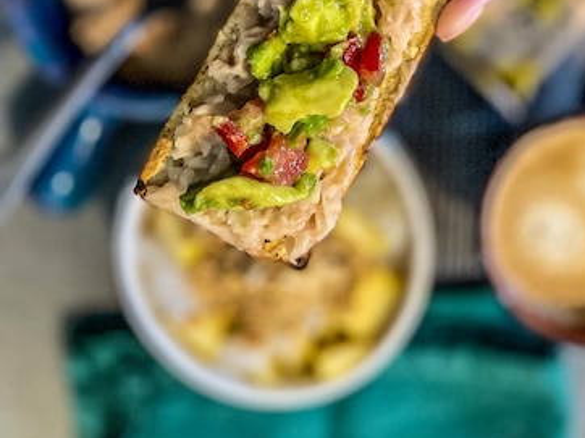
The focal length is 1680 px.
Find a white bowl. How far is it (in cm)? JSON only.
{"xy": [236, 388], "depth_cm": 72.3}
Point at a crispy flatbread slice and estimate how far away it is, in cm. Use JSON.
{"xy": [236, 81], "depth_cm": 55.6}
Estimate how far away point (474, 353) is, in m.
0.741
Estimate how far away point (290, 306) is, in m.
0.734
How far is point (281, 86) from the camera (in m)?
0.541
